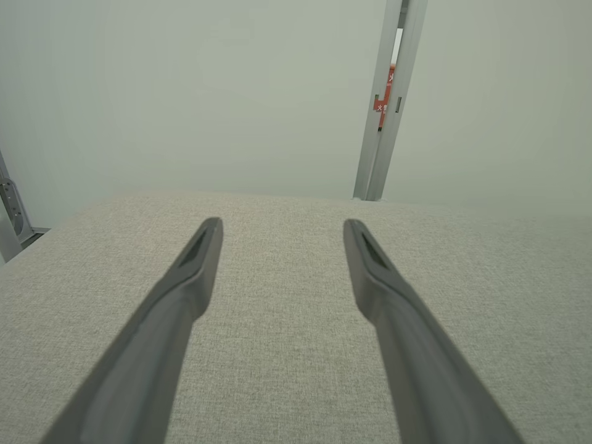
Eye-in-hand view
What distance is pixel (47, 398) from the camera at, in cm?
around 19.0 cm

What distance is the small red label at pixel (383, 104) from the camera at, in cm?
around 70.8 cm

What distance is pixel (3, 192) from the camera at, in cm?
around 76.7 cm

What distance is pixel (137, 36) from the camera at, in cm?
around 61.4 cm

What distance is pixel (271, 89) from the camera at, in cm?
around 68.1 cm

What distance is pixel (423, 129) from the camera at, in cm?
around 73.5 cm

